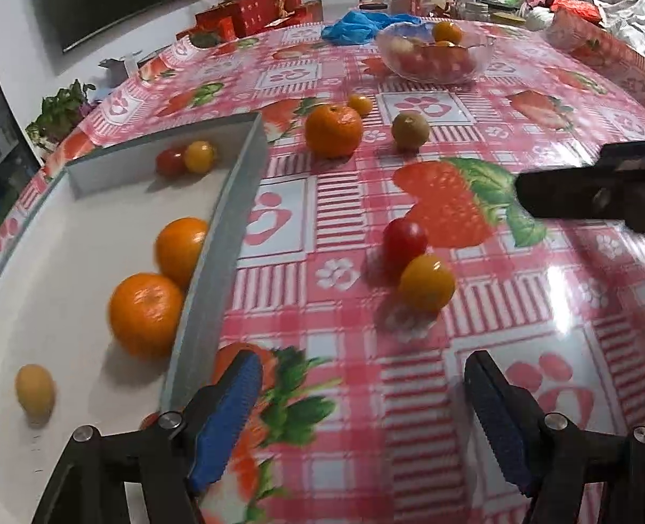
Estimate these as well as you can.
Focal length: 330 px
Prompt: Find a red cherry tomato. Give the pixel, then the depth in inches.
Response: (403, 239), 5.6 in

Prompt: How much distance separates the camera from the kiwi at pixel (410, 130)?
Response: 7.8 in

